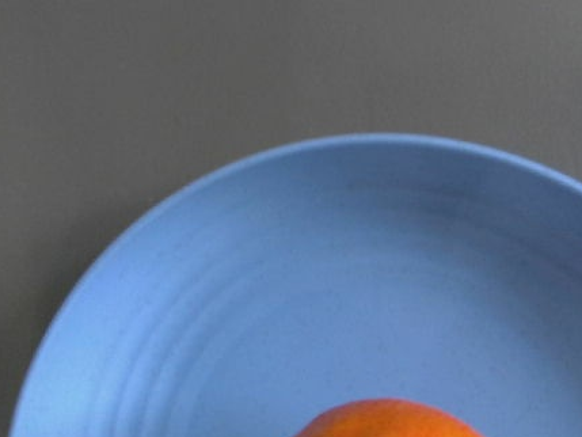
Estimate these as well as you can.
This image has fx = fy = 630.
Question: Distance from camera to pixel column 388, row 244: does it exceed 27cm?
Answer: No.

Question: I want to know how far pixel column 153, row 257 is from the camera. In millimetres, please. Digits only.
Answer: 197

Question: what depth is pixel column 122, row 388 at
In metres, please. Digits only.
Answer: 0.211

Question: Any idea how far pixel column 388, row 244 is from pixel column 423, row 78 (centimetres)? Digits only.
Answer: 5.7

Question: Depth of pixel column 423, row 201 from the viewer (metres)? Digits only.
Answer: 0.191

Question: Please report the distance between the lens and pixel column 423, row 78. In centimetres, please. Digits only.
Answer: 20.6

